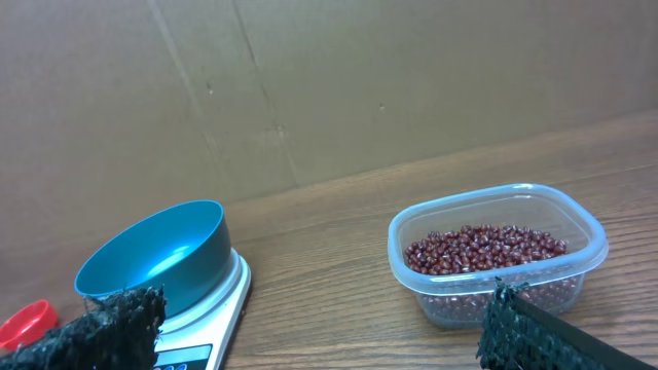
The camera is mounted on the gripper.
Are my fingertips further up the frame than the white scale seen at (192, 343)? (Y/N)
Y.
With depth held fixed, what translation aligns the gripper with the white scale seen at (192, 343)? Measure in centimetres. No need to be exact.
Lining the jaws up with the white scale seen at (192, 343) requires a translation of 13 cm left and 21 cm down.
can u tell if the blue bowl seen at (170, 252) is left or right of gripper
The blue bowl seen at (170, 252) is positioned to the gripper's left.
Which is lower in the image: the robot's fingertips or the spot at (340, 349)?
The spot at (340, 349) is lower in the image.
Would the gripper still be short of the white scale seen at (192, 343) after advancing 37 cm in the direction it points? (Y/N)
N.
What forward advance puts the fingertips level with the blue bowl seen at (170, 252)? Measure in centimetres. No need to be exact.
The along-axis distance from the fingertips to the blue bowl seen at (170, 252) works out to 30 cm.
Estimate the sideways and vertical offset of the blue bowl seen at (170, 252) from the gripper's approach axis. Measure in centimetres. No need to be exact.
In the tool frame, pointing the fingers straight at the blue bowl seen at (170, 252) calls for a shift of 21 cm left and 20 cm down.
